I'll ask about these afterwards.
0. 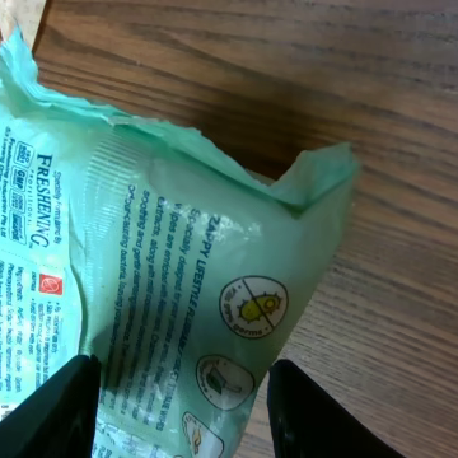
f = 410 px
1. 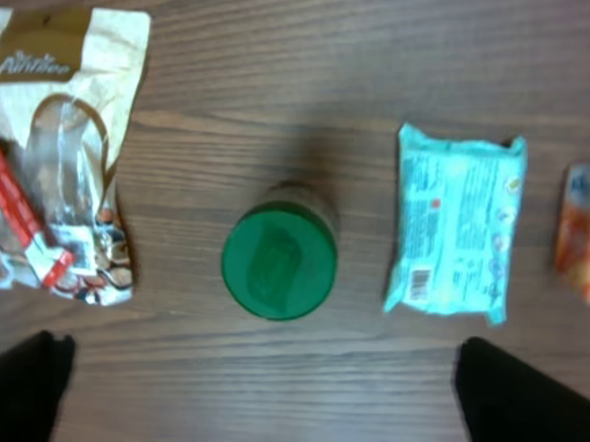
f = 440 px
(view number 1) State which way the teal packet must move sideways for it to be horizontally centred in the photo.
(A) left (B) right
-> (A) left
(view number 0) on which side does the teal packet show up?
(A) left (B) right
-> (A) left
